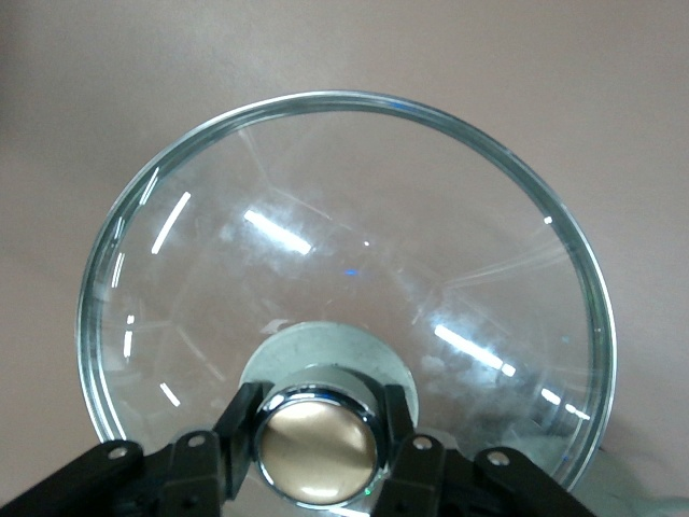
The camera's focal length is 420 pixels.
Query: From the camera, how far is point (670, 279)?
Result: 40.8 centimetres
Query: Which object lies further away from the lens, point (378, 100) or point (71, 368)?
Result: Point (71, 368)
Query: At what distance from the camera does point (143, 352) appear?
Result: 22.9 centimetres
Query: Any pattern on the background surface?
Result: No, it's plain
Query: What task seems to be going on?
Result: Gripping a lid by its knob
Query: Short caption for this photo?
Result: Gripper at a glass lid's knob
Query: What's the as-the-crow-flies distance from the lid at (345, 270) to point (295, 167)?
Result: 8.4 centimetres
